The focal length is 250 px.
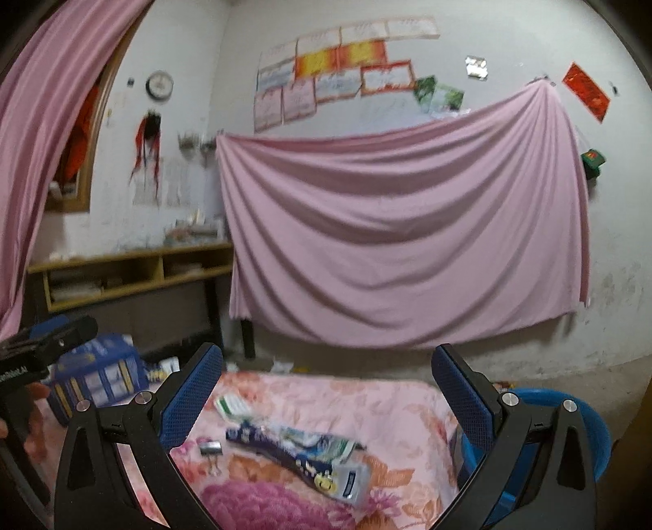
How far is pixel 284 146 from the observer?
1148 mm

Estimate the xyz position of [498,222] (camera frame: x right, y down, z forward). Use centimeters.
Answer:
(73.4, -20.4, 84.9)

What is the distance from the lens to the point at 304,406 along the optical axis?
32.3 cm

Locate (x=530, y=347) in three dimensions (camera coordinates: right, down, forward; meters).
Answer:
(1.011, 0.368, 0.866)

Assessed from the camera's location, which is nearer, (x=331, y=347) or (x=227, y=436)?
(x=227, y=436)

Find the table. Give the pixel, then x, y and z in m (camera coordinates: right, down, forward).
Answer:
[326, 391], at (0.004, 0.182, 0.350)

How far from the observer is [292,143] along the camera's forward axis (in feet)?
3.695

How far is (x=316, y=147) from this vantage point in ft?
3.582

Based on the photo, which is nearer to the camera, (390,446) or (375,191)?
(390,446)

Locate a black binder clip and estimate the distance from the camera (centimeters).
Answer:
[211,451], 20.3 centimeters

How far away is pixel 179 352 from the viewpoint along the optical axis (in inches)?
49.17

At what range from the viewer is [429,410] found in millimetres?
294

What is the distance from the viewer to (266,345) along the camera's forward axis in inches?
56.16

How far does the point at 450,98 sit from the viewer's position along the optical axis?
34.07 inches

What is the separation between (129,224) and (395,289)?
1347mm

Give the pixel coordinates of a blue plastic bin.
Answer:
(595, 435)

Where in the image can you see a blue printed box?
(97,374)

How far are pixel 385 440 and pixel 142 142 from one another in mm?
1580

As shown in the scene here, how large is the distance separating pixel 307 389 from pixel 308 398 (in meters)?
0.020

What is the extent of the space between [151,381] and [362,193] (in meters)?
1.026

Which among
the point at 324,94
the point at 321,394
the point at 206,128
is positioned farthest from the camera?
the point at 206,128
